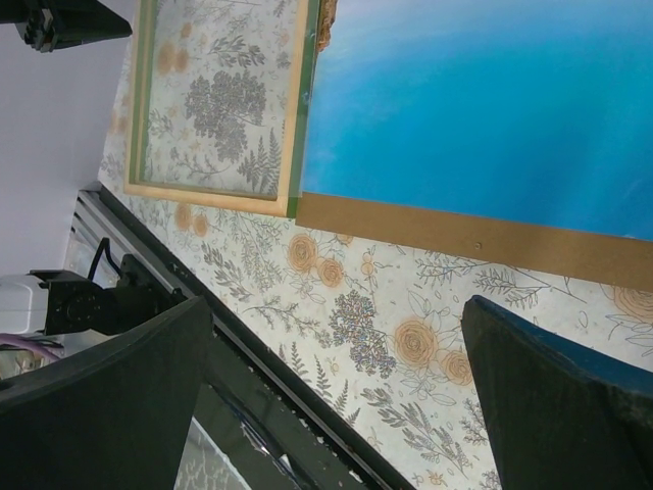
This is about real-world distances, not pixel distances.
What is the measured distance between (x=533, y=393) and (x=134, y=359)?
87mm

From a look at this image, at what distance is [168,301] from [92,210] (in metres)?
0.278

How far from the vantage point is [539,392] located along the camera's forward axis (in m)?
0.091

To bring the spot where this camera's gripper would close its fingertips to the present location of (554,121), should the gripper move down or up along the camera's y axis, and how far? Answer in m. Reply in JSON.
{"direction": "up", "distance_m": 0.103}

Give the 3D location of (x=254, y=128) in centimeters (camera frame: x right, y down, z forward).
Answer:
(-7.9, -12.9, 49.0)

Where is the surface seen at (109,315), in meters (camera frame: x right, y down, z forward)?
(-0.262, 0.086, 0.538)

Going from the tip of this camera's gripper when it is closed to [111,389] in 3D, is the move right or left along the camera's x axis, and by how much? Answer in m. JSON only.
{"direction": "left", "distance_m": 0.045}

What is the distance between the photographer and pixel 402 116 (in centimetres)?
36.8

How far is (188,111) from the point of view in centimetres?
57.3

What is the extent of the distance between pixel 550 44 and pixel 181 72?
45.7 cm

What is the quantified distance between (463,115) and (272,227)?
0.748 ft

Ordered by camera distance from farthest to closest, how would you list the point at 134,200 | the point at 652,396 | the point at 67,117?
1. the point at 67,117
2. the point at 134,200
3. the point at 652,396

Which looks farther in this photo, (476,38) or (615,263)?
(476,38)

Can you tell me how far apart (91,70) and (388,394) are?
67.6 centimetres

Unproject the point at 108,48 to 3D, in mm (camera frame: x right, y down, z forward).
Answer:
(-349, -314, 713)

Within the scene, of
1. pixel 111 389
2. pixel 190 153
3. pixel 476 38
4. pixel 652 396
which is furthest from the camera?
pixel 190 153

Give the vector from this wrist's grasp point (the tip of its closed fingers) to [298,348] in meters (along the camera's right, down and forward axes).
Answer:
(-0.032, 0.086, 0.301)

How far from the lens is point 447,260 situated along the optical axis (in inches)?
13.66

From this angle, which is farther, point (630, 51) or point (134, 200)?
point (134, 200)

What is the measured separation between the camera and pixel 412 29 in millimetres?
362

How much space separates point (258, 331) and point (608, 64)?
39.3cm

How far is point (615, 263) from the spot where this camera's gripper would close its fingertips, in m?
0.215

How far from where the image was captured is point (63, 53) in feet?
2.206

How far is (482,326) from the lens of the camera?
12.8 centimetres

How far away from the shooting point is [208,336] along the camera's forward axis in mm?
145

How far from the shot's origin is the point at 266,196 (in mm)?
475

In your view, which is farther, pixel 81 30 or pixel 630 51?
pixel 81 30
